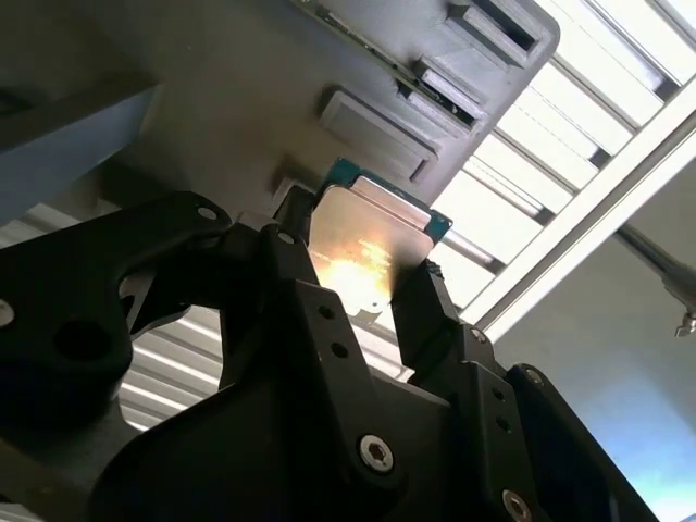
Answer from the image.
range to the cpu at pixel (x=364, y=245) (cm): 14.1
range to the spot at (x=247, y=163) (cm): 21.6
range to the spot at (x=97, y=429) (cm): 6.2
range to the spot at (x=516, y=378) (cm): 10.9
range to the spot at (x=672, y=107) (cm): 21.1
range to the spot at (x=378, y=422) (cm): 6.8
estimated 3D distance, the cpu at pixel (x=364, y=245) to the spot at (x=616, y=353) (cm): 161.2
